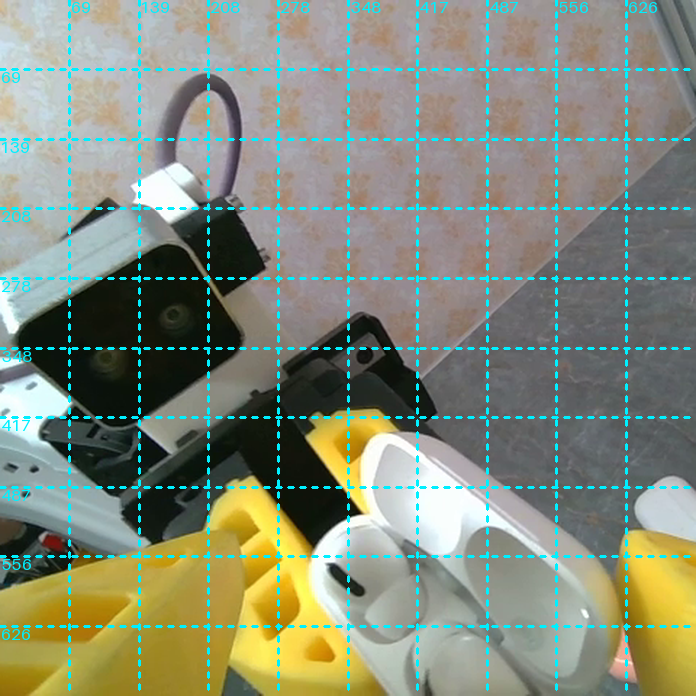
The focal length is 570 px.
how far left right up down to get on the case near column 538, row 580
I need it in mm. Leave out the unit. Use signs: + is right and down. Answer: [+17, +1]
